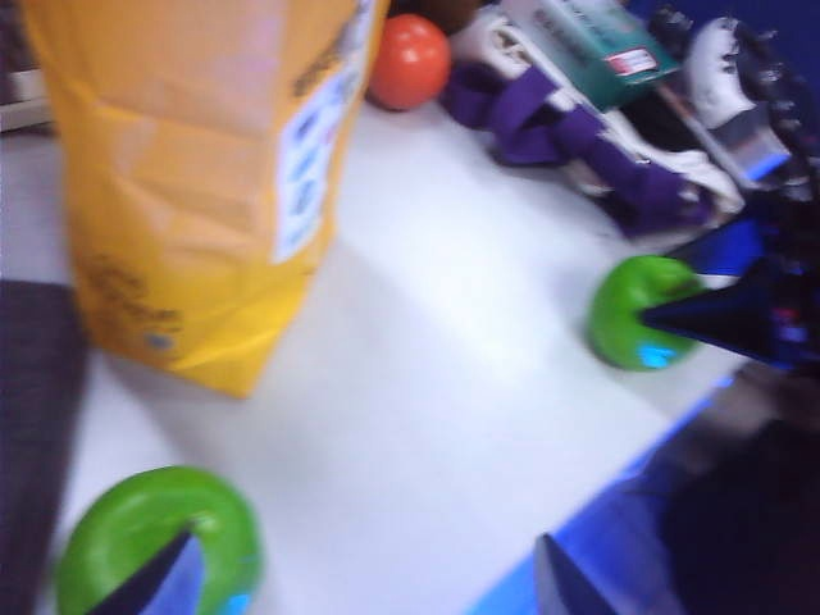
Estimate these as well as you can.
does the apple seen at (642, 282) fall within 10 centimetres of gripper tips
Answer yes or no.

no

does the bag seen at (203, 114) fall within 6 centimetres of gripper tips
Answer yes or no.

no

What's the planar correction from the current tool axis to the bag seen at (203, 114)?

5.8 centimetres to the left and 4.5 centimetres up

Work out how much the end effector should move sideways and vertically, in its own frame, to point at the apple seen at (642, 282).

15.6 centimetres to the right and 9.5 centimetres down

